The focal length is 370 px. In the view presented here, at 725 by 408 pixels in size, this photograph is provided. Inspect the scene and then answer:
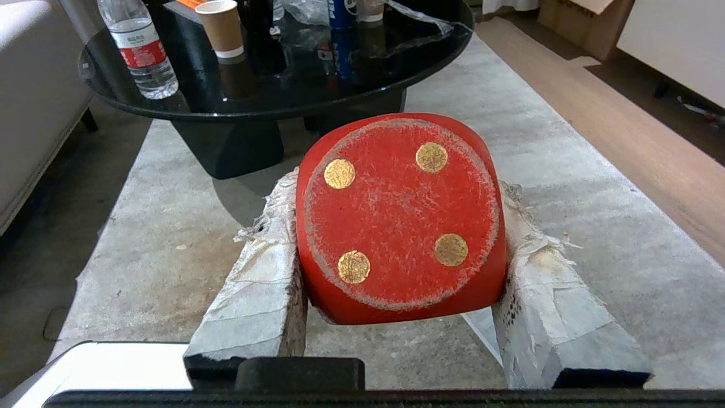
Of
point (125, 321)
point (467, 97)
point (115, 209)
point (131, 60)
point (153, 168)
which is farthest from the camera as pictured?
point (467, 97)

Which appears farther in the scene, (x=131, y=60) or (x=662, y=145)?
(x=662, y=145)

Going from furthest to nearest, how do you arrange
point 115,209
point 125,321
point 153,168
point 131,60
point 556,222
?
point 153,168 > point 115,209 > point 556,222 > point 125,321 > point 131,60

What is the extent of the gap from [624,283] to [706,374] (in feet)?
0.682

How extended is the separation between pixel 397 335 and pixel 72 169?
123.2 cm

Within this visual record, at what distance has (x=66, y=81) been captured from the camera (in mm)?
1136

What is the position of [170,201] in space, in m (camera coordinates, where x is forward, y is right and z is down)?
(1.106, -0.585, -0.016)

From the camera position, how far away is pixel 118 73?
742 millimetres

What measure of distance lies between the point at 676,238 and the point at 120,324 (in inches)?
53.95

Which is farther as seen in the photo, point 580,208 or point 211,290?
point 580,208

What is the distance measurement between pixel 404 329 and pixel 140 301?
630mm

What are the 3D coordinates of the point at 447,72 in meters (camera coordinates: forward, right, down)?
(1.583, 0.375, -0.586)

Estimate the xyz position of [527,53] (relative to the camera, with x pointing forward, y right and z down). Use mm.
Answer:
(1697, 779, -723)

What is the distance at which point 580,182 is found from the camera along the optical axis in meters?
1.070

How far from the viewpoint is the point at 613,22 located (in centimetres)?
149.6

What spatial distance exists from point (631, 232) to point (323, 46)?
0.901 m

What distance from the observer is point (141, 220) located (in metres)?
1.055

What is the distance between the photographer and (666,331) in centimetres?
74.7

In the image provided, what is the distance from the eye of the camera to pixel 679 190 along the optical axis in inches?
40.70

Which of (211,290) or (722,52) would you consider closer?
(211,290)

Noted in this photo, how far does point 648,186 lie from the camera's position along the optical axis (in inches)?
41.41

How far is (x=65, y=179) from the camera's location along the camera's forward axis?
119.9 centimetres

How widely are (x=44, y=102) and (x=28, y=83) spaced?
0.197ft
